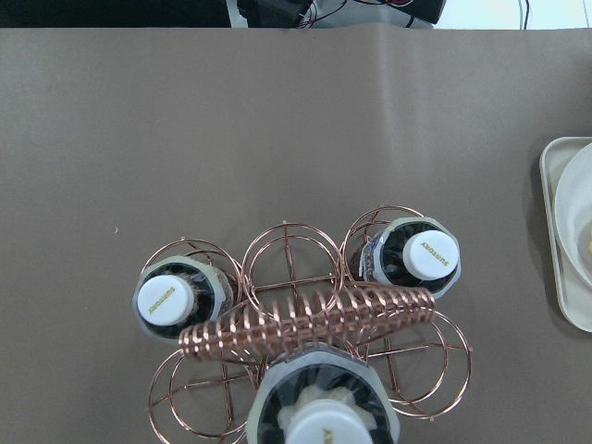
The difference in camera distance, the point at (x=478, y=62) minus the point at (x=526, y=390), is 8 centimeters.
From the lens, the point at (x=376, y=69) is about 52 centimeters away.
The distance separating the point at (x=539, y=240) and the point at (x=376, y=69) is roughly 27 centimeters.
In the real scene, the point at (x=526, y=390) and the point at (x=162, y=46) are separated by 57 centimeters, point to point.
